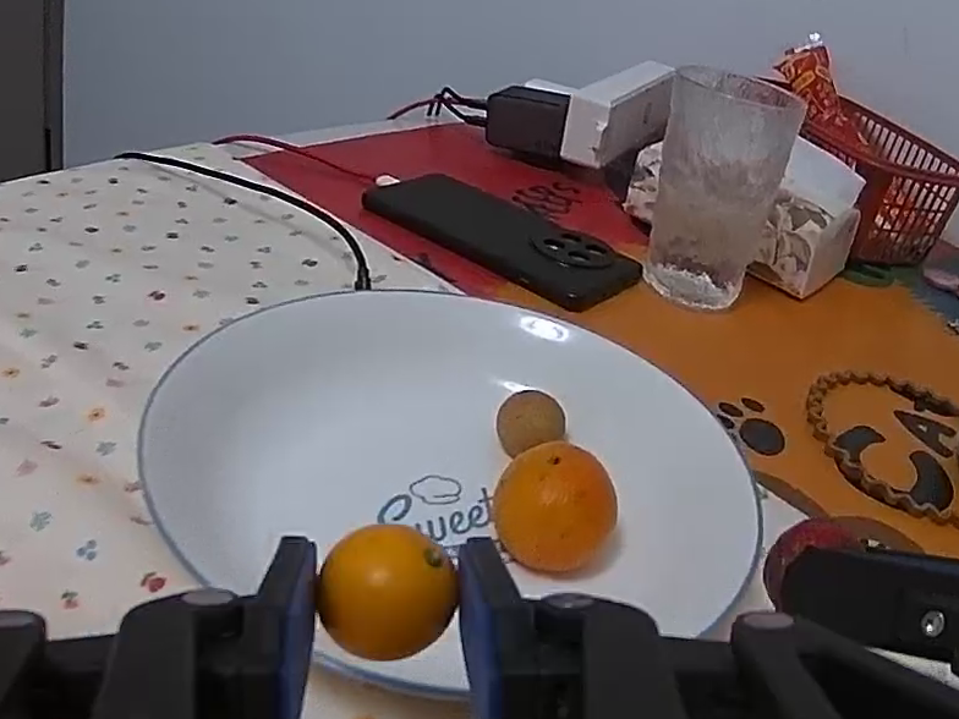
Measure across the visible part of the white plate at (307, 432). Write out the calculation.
Physical span ≈ 20.4 cm
Edge pixels: (142, 423), (753, 482)
Apparent span = √((753 - 142)² + (482 - 423)²) = 614 px
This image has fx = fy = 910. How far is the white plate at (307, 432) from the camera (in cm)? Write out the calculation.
Depth = focal length × physical span / apparent span = 910 × 20.4 / 614 = 30.2 cm
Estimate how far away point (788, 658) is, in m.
0.088
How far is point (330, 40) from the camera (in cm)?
120.8
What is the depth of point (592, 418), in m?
0.346
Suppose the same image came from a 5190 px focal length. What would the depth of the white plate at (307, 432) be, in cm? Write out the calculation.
Depth = focal length × physical span / apparent span = 5190 × 20.4 / 614 = 172.4 cm
